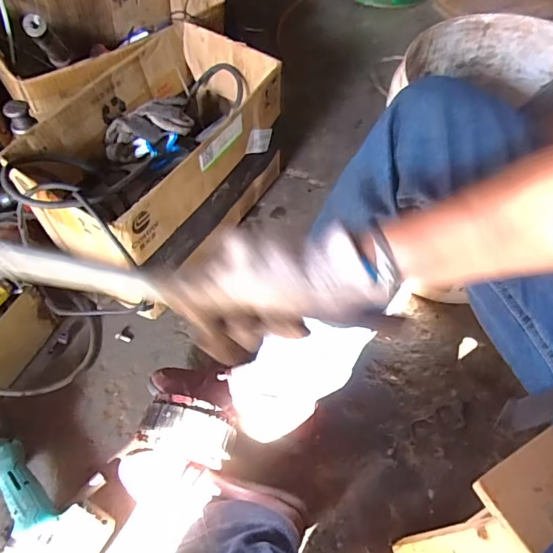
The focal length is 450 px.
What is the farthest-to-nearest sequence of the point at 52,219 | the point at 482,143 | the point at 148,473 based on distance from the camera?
the point at 52,219 → the point at 148,473 → the point at 482,143

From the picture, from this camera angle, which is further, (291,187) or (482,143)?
(291,187)

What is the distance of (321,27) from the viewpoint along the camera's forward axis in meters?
1.164

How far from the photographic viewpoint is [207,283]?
0.294 m

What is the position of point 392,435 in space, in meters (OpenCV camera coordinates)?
(0.163, 0.225, 0.634)

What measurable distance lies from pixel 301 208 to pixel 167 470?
0.526 m

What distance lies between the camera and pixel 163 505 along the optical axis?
52.0cm

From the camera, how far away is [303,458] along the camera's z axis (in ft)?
1.962

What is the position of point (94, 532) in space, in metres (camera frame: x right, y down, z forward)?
(-0.209, 0.294, 0.515)

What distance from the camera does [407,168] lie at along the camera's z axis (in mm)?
435

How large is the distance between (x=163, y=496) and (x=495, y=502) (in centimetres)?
35.6

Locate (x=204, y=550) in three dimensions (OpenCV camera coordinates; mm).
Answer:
(-70, 268, 439)

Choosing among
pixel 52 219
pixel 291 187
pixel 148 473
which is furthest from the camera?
pixel 291 187

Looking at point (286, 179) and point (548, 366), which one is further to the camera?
point (286, 179)

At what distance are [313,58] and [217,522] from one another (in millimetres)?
976

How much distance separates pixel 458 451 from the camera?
62.5cm

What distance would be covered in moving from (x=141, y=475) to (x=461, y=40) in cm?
72.5

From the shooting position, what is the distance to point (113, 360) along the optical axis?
69.2cm

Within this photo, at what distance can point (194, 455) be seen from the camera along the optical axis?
1.783 ft

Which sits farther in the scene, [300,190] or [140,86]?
[300,190]

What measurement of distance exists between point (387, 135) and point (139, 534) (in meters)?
0.508

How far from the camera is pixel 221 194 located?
0.715 m

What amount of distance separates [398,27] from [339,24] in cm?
15.4
